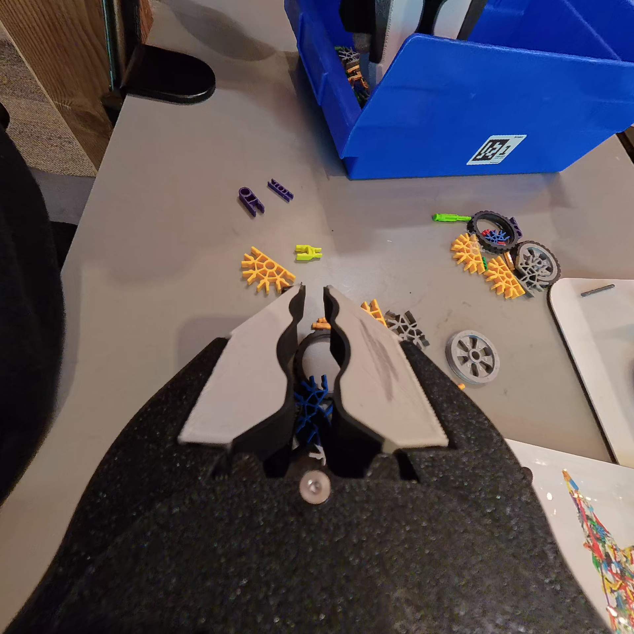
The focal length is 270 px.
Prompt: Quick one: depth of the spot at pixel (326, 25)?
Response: 279 mm

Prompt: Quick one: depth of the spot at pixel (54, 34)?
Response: 415 mm

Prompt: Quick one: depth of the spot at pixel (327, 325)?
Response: 179 mm

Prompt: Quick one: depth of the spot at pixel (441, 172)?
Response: 256 mm

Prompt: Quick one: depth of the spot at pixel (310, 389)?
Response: 153 mm

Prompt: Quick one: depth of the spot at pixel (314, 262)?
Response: 200 mm

